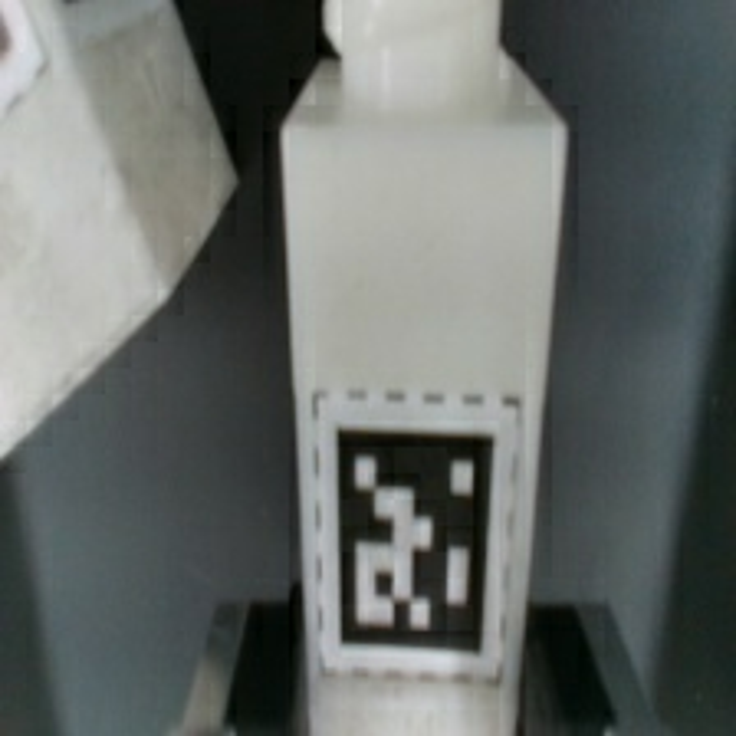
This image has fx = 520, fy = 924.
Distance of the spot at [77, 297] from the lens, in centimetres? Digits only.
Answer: 6.1
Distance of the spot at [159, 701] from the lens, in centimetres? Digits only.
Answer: 11.9
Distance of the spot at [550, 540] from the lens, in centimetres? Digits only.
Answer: 10.3
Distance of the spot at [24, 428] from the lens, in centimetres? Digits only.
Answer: 6.6
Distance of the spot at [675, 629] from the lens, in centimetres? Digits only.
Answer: 10.6
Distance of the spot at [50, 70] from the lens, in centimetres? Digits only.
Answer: 5.6
